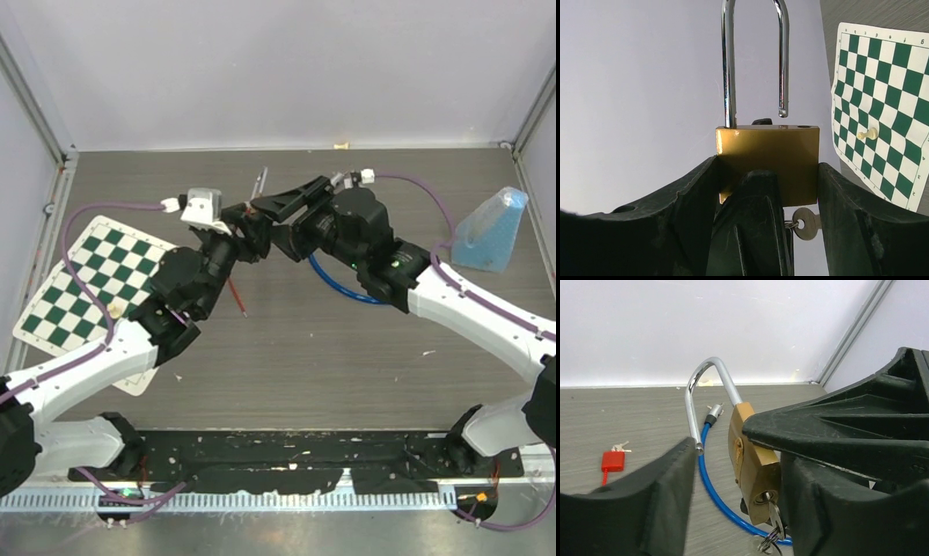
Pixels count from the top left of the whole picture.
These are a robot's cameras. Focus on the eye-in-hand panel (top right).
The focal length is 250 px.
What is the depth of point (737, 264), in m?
0.129
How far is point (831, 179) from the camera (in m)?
0.111
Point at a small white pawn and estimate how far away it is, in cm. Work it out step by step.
Position in the image: (867, 134)
Opposite edges: (857, 133), (877, 133)
Size in the image = 877 − 857 = 20 px
True size ≈ 4.2 cm
Depth = focal length × true size ÷ size in the image = 250 × 4.2 ÷ 20 = 52.5 cm
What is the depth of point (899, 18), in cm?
40.8
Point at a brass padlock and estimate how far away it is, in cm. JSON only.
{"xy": [767, 149], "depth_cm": 13.5}
